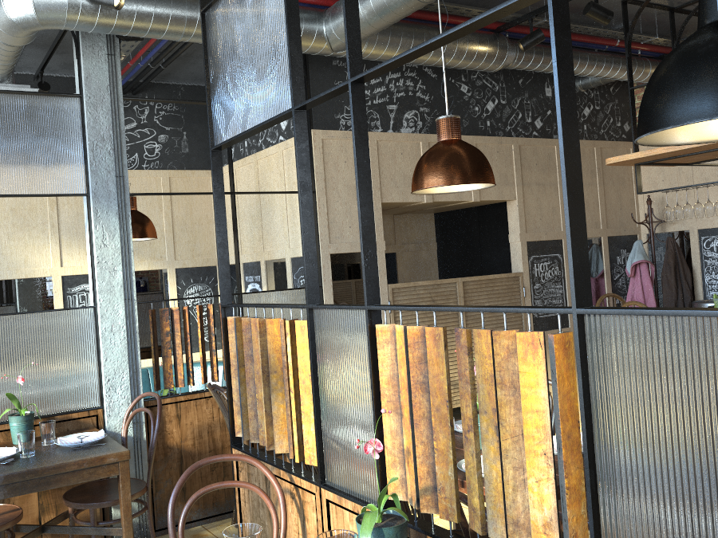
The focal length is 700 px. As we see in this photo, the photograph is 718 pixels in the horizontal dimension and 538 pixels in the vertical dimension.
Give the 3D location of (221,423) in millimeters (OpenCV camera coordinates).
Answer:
(-878, 990, 4452)

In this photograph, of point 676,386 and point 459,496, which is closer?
point 676,386

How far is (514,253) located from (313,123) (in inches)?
85.5

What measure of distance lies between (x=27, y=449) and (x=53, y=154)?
5.51ft

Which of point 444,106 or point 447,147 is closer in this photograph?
point 447,147

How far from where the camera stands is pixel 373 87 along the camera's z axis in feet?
17.2

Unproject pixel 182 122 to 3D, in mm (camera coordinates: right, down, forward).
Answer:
(-1598, -1327, 6221)

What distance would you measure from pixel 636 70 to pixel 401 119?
212cm

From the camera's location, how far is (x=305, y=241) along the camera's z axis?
2.34 m

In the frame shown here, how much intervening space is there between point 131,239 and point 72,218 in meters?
1.83

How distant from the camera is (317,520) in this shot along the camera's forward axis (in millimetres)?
2375

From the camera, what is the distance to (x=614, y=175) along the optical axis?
6726 mm

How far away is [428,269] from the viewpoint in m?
6.80

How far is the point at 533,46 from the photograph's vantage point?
16.1ft

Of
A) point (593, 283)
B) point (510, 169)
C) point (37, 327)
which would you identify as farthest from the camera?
point (593, 283)

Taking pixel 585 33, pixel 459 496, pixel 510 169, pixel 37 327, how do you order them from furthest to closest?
1. pixel 510 169
2. pixel 585 33
3. pixel 37 327
4. pixel 459 496

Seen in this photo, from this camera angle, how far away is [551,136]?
6.29m

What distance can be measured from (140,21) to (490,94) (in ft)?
10.4

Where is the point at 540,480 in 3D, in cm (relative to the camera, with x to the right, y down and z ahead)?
(39, 46, 158)

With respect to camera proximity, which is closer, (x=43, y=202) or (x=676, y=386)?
(x=676, y=386)

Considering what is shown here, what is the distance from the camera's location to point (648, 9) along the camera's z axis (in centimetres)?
553

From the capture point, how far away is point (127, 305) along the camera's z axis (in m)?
4.09

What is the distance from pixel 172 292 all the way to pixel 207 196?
932 millimetres
